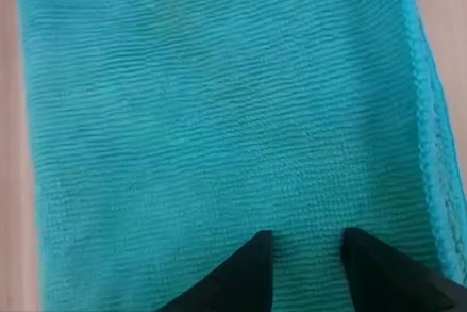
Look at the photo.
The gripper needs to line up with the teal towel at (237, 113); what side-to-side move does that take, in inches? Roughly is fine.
1 in left to line up with the teal towel at (237, 113).

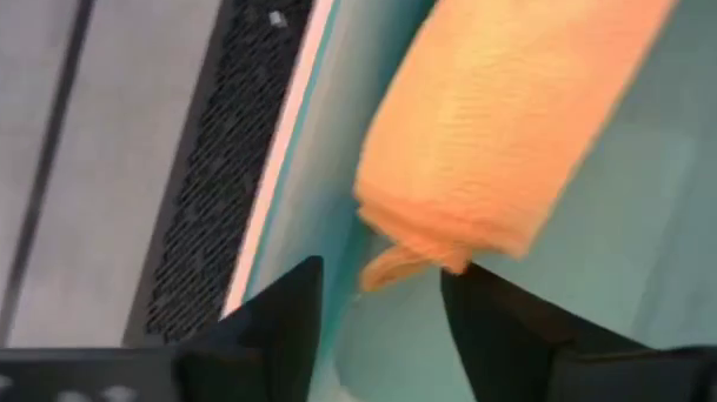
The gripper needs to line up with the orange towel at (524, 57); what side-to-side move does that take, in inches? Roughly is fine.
1 in right to line up with the orange towel at (524, 57).

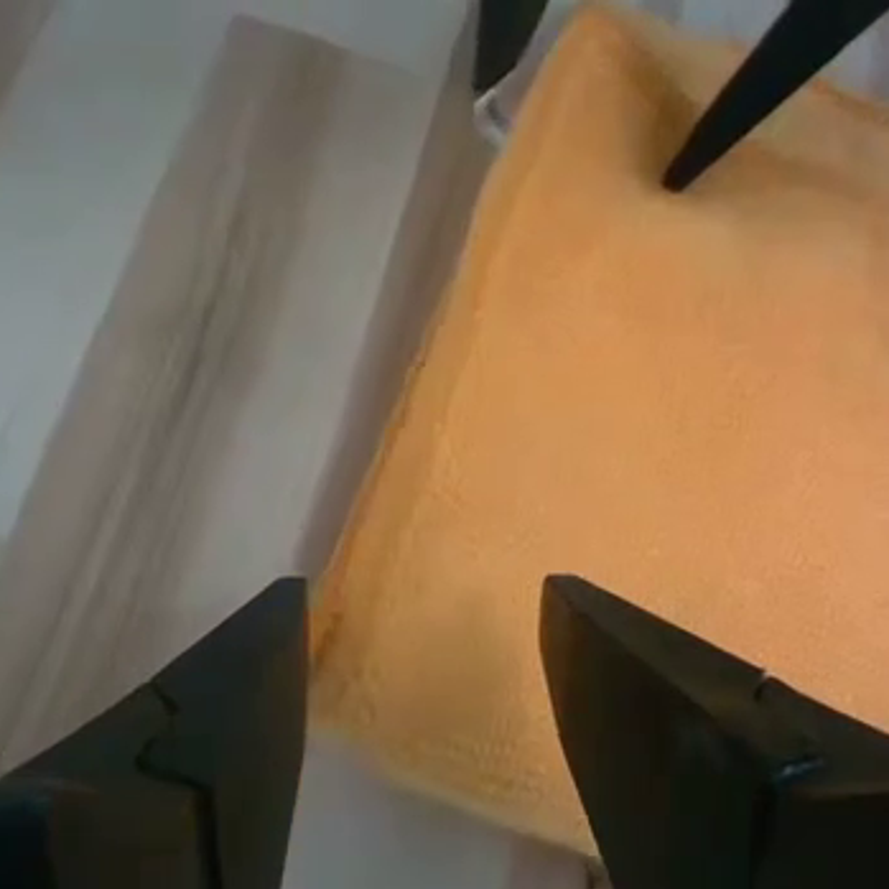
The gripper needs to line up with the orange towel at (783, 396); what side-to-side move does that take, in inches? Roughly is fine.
3 in right to line up with the orange towel at (783, 396).

